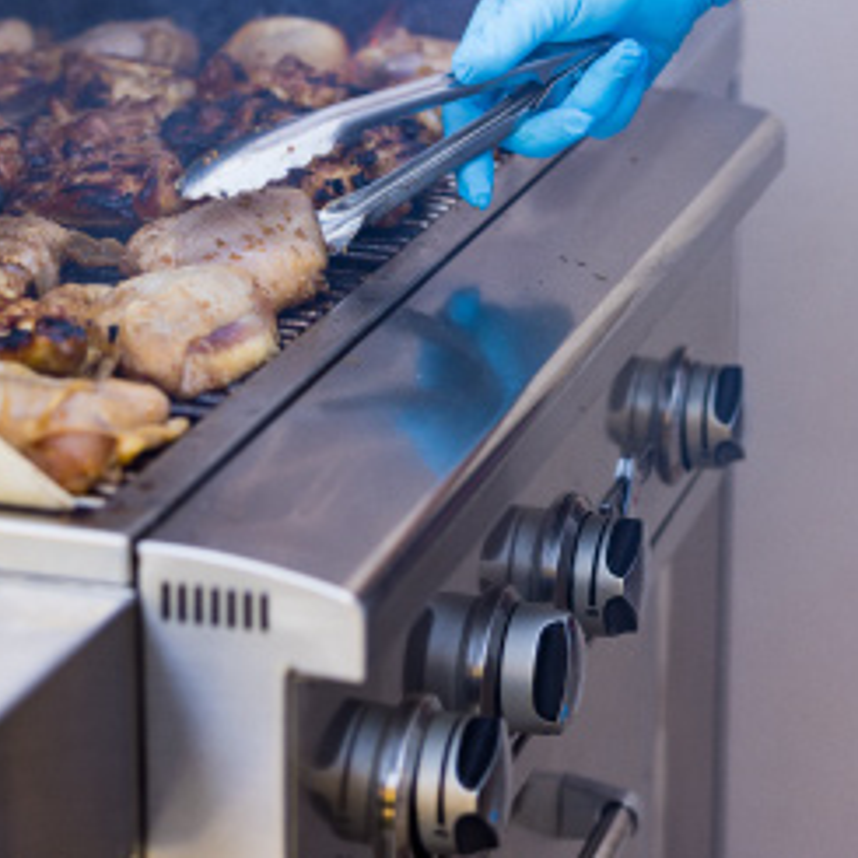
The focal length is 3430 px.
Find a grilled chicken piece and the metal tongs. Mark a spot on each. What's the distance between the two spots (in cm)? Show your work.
Grilled chicken piece: pixel (61, 418), depth ~ 144.7 cm
Metal tongs: pixel (376, 113), depth ~ 171.5 cm
Difference across the image ~ 19.3 cm
Depth difference = 171.5 - 144.7 = 26.8 cm
Distance = sqrt(difference across the image**2 + depth difference**2) = sqrt(19.3**2 + 26.8**2) = 33.0 cm
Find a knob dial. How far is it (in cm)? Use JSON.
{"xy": [502, 660], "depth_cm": 150.5}
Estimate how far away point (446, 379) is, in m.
1.546
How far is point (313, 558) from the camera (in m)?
1.361
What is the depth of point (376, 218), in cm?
173.5
